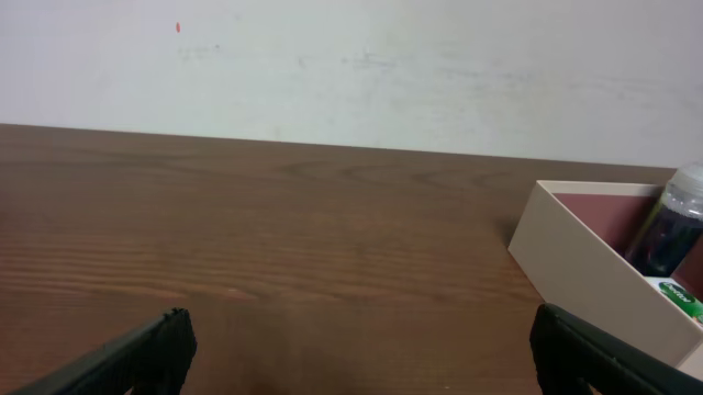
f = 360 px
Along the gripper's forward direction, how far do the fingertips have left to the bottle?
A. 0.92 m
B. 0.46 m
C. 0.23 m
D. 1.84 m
C. 0.23 m
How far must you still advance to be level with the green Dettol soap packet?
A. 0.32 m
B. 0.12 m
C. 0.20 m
C. 0.20 m
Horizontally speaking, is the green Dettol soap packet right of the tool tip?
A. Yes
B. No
A. Yes
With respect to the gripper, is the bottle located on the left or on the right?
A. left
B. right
B. right
